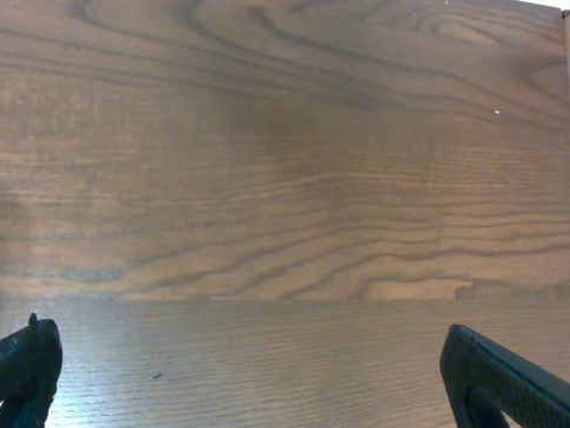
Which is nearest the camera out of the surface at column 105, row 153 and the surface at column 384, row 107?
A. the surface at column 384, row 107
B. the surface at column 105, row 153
B. the surface at column 105, row 153
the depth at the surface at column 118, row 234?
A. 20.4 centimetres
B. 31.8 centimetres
B. 31.8 centimetres
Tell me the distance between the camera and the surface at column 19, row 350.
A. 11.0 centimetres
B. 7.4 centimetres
B. 7.4 centimetres
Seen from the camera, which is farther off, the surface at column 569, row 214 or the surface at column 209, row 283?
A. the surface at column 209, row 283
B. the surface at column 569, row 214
B. the surface at column 569, row 214
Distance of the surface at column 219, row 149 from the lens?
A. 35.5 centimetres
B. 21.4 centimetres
A. 35.5 centimetres
